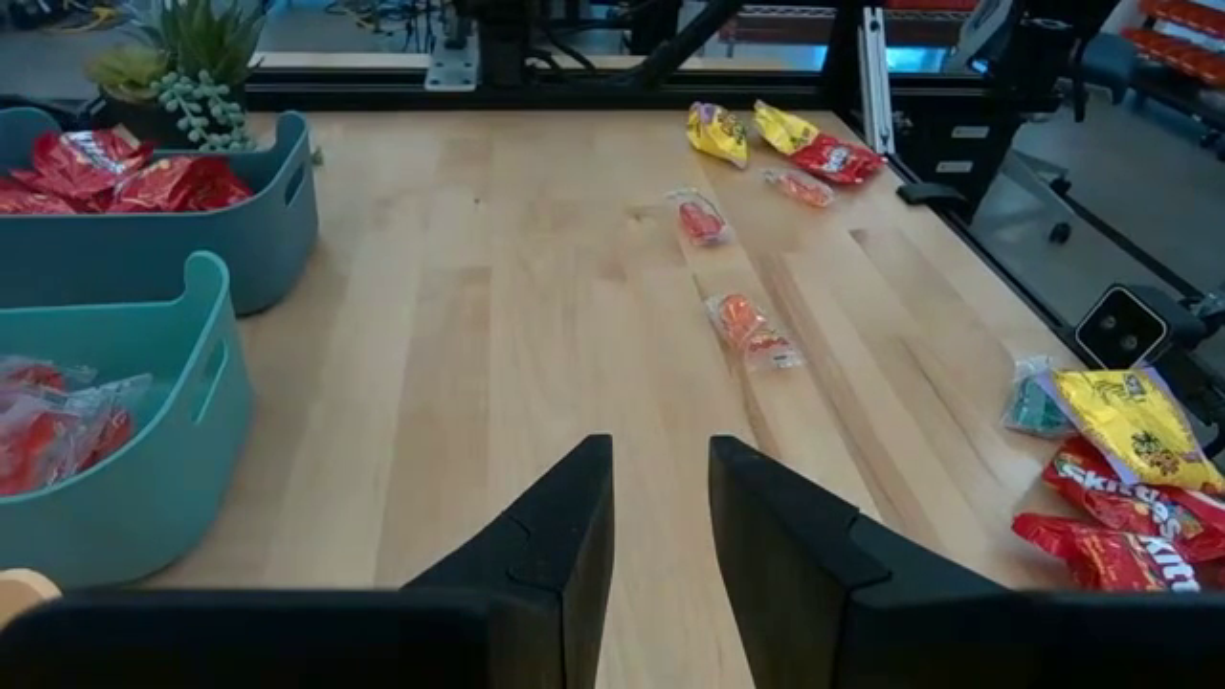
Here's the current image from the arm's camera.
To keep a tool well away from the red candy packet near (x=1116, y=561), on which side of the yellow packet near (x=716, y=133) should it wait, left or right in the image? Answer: Left.
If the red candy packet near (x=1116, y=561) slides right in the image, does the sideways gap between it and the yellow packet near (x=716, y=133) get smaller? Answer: No.
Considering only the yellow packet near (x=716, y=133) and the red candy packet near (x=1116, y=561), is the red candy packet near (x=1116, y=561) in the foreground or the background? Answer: The foreground.
